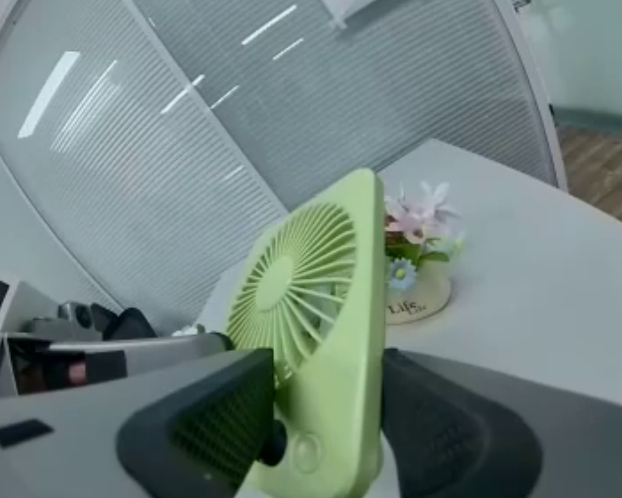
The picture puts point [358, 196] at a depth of 13.5 cm.
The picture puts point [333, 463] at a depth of 8.7 cm.
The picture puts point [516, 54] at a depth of 67.3 cm.
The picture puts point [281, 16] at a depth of 68.1 cm.
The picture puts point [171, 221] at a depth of 104.0 cm.
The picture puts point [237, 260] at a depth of 111.6 cm.
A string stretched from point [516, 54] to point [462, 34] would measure 23.5 cm.
